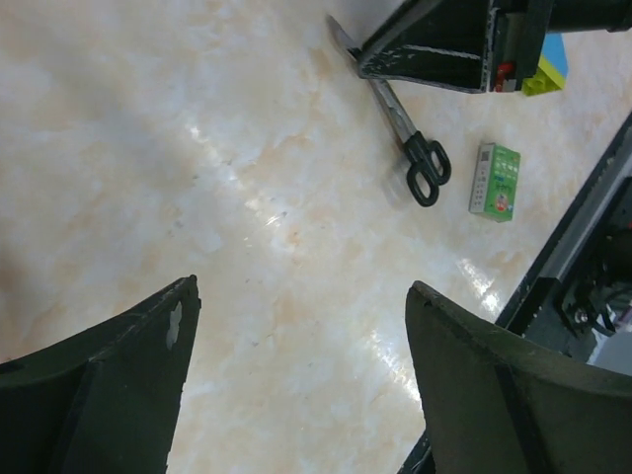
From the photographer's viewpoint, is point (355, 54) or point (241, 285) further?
point (355, 54)

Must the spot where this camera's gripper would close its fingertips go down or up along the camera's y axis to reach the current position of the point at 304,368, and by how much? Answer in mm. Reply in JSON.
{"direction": "down", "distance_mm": 69}

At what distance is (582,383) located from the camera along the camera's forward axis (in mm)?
65

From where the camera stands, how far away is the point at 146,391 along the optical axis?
0.326ft

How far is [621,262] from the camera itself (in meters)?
0.45

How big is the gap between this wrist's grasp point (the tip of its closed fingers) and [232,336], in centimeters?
12.3

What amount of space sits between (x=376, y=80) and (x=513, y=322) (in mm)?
270

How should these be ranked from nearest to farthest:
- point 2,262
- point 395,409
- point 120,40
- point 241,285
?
point 2,262 → point 120,40 → point 241,285 → point 395,409

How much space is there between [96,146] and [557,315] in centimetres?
44.7

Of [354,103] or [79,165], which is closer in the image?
[79,165]

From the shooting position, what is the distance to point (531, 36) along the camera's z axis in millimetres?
213

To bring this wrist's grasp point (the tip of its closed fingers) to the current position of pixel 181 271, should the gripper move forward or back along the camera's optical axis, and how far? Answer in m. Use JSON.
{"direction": "forward", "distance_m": 0.087}

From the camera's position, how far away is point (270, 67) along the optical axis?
0.26 m

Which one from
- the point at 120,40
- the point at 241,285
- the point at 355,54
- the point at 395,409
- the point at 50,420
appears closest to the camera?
the point at 50,420

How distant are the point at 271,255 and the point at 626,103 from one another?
48.0 cm

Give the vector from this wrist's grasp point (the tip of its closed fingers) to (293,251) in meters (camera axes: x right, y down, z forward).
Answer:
(-0.008, -0.010, 0.127)

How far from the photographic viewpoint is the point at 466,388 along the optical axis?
9.5 cm

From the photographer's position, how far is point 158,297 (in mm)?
121

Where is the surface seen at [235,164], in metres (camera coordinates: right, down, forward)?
(-0.048, -0.043, 0.250)

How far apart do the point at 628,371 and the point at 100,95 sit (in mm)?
644

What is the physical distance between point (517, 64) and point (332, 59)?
113mm

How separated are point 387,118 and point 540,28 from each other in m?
0.12

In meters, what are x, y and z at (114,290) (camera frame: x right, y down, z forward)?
(-0.106, 0.028, 0.218)

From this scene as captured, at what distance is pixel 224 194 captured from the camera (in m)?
0.25

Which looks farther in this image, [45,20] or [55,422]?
[45,20]

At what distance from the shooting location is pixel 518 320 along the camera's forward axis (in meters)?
0.42

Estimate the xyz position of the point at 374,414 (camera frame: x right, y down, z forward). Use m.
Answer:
(0.044, 0.134, 0.324)
